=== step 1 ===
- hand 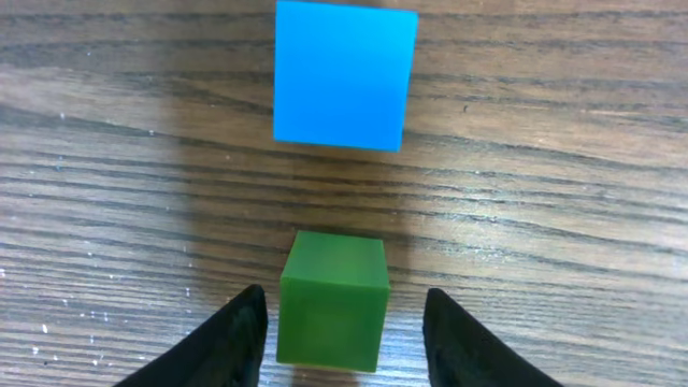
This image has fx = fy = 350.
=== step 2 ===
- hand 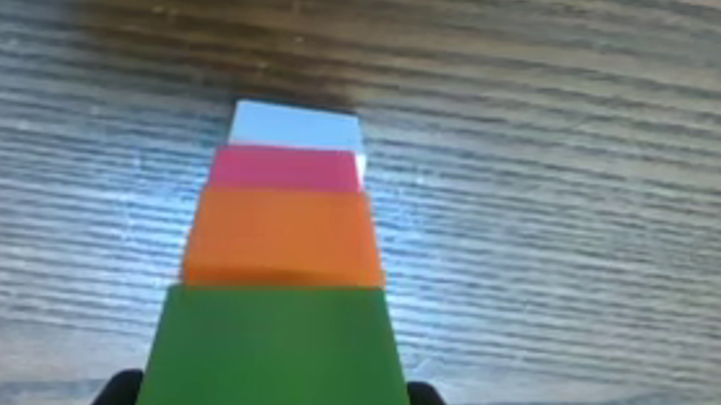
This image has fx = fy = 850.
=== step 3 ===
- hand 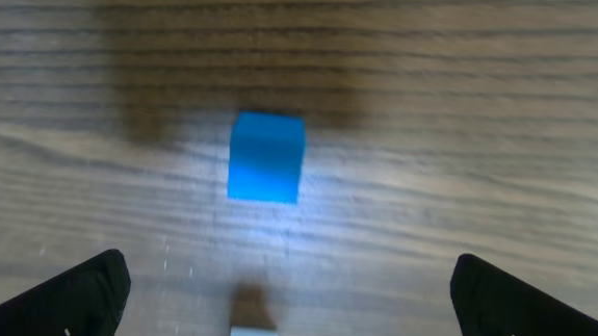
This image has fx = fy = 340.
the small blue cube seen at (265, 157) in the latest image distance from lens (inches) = 4.9
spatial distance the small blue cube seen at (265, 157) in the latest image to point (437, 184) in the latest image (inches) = 3.3
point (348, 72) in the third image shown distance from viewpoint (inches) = 5.5
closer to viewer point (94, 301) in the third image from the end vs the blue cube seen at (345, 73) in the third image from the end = blue cube seen at (345, 73) in the third image from the end
